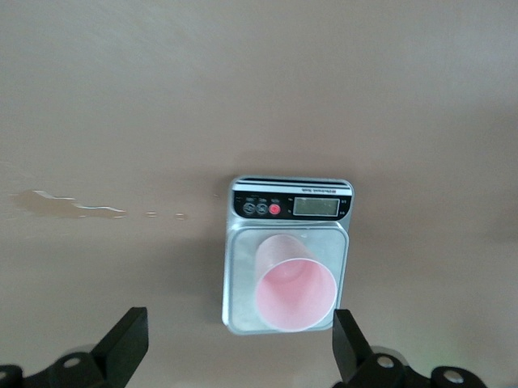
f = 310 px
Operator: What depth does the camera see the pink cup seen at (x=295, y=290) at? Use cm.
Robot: About 36cm.
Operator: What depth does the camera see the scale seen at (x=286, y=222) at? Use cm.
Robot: About 35cm.
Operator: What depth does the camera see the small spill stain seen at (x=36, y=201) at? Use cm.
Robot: About 33cm.
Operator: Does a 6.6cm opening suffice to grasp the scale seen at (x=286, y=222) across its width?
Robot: No.
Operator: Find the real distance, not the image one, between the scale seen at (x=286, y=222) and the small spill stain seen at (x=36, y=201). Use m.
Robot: About 0.27m.
